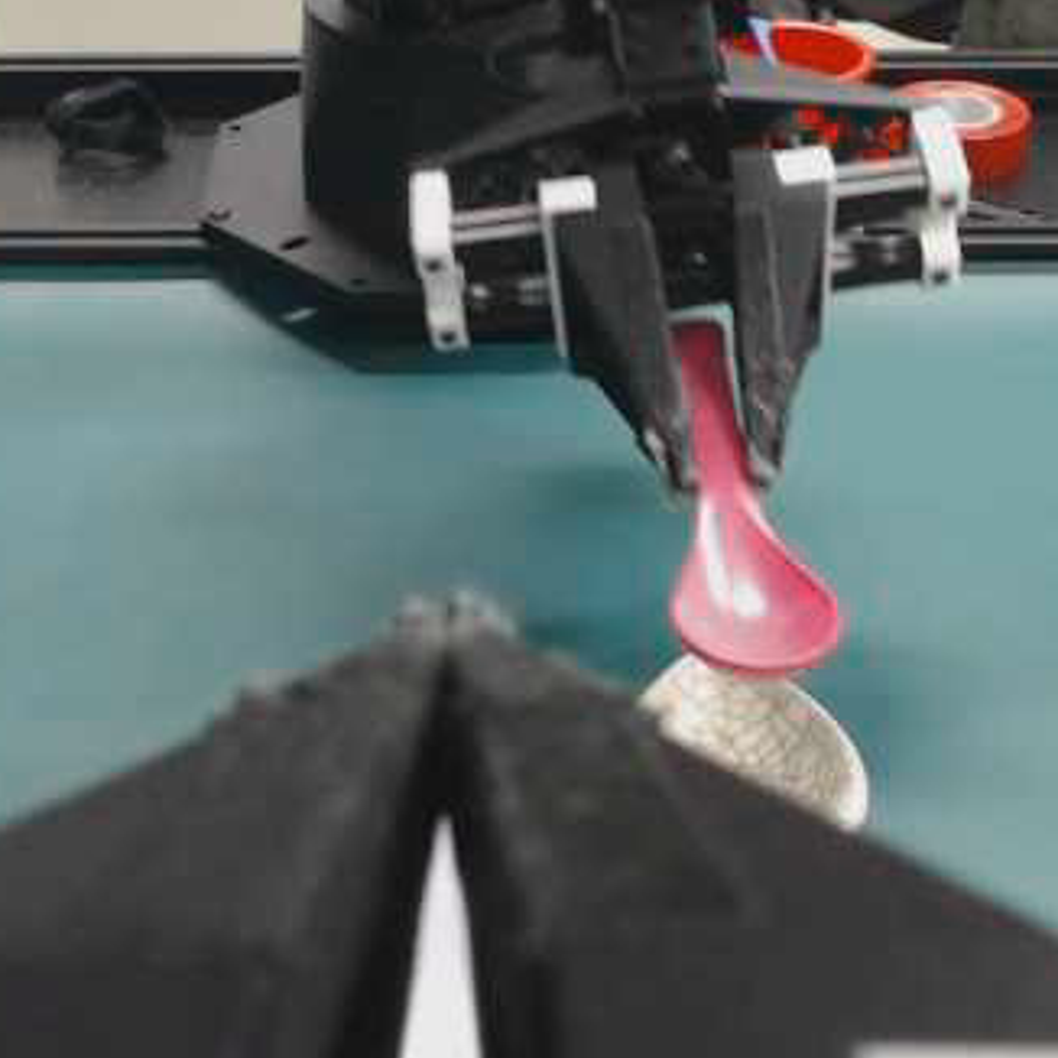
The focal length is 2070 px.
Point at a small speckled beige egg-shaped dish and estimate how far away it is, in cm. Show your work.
Pixel: (764, 731)
Opposite edges: (663, 674), (868, 779)
Span in pixels = √((868 - 663)² + (779 - 674)²) = 230 px
True span ≈ 6.0 cm
Depth = focal length · true span / span in pixels = 2070 · 6.0 / 230 = 54.0 cm
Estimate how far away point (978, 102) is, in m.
0.825
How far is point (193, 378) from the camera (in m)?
0.704
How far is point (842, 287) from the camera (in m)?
0.535
